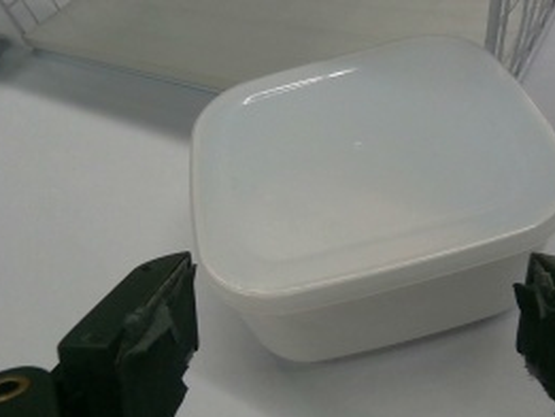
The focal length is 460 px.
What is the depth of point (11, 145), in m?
0.32
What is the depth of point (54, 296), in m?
0.24
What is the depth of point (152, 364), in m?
0.07
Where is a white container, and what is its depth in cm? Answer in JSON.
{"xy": [383, 175], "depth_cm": 15.4}
